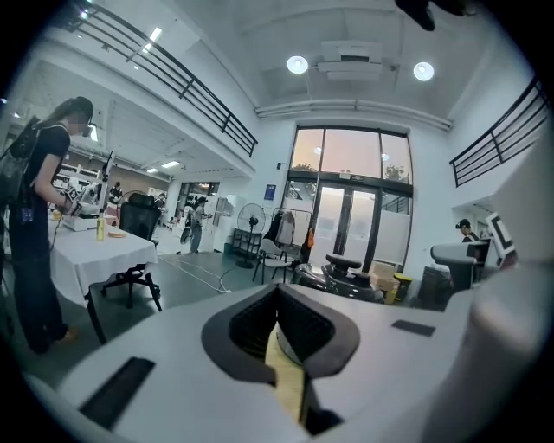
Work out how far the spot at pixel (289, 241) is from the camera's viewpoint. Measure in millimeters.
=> 3308 millimeters
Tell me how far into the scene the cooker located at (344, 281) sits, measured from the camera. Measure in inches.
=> 9.4 inches
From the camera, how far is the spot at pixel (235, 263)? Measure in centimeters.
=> 288.1 centimeters
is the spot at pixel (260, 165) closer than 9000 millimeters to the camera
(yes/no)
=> yes
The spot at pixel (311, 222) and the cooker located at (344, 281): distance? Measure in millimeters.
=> 3187 millimeters
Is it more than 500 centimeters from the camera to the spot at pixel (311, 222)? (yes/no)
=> no
